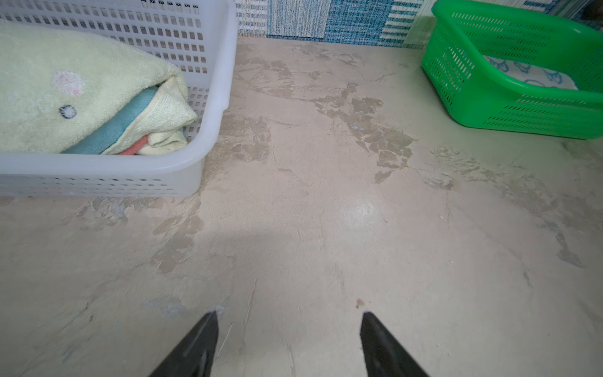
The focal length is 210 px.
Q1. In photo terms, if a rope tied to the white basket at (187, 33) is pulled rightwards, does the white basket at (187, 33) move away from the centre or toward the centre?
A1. toward the centre

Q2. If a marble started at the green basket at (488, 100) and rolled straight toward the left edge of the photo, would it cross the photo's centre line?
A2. yes

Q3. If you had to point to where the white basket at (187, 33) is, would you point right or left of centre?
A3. left

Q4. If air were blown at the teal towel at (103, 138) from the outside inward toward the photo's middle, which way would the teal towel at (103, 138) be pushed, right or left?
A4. right

